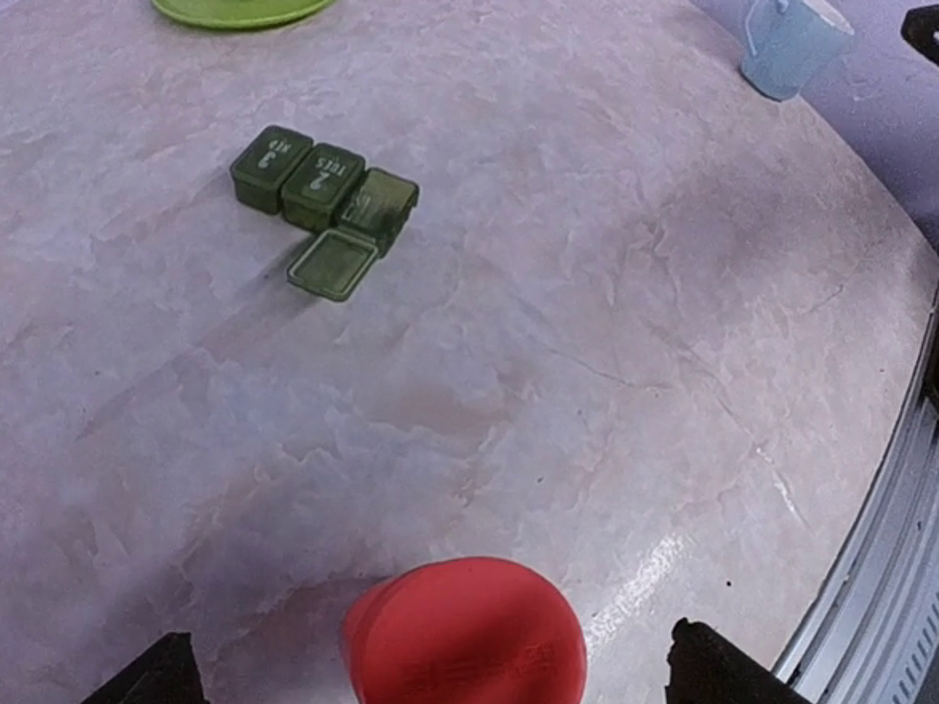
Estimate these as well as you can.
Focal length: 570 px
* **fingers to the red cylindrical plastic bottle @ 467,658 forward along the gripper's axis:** 0.01 m
